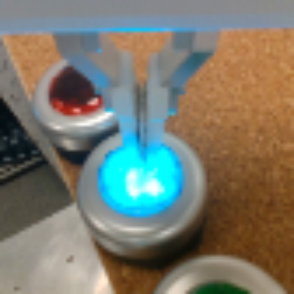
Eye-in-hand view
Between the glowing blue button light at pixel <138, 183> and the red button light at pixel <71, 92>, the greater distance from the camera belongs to the red button light.
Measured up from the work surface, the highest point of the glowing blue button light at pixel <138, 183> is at 2.4 inches.
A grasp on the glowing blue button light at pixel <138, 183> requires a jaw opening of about 1.5 inches.
